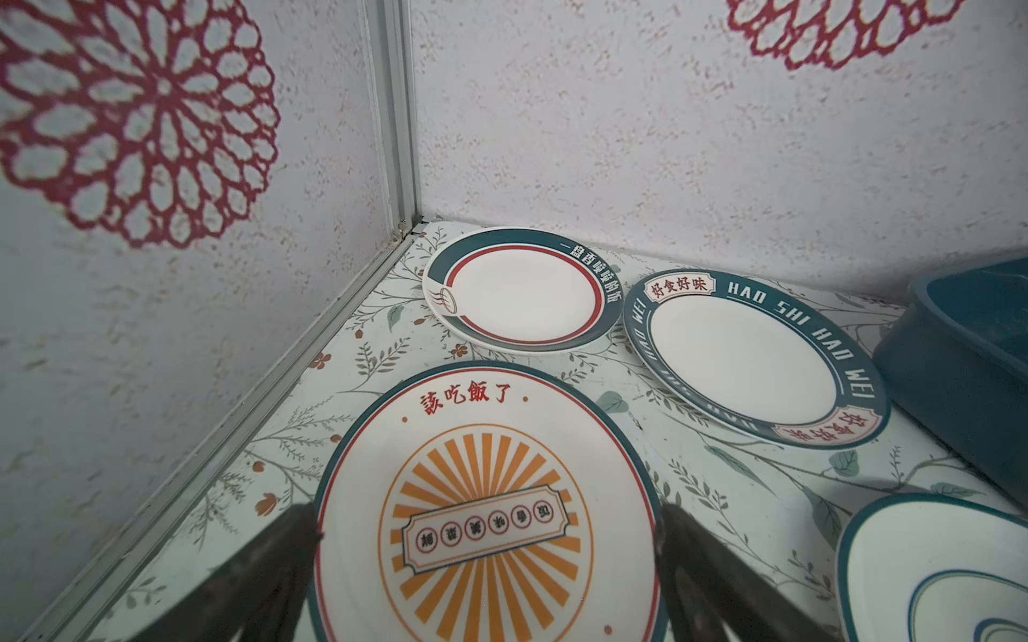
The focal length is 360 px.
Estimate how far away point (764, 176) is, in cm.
36.5
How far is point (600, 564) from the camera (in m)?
0.18
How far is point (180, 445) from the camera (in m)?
0.26
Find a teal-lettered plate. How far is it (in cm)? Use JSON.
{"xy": [737, 344], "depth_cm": 30.2}
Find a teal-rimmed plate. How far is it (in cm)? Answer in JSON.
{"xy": [487, 500], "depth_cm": 20.2}
